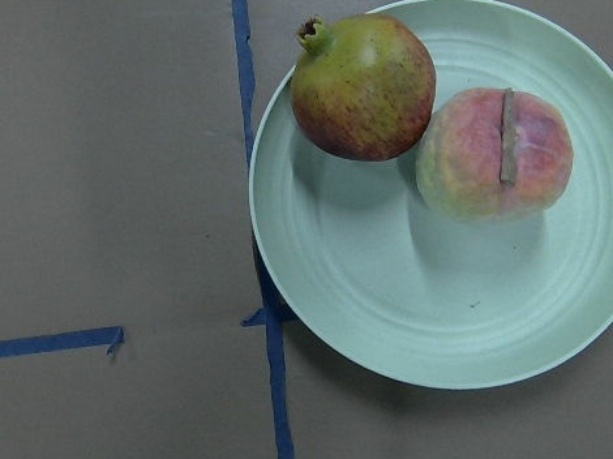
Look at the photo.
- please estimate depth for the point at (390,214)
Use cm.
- 35.9 cm
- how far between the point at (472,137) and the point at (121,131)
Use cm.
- 22.1 cm
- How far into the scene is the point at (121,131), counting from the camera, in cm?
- 38.8 cm
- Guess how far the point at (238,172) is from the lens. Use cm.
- 37.7 cm
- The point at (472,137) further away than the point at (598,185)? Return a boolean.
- False
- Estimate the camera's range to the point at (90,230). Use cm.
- 37.7 cm
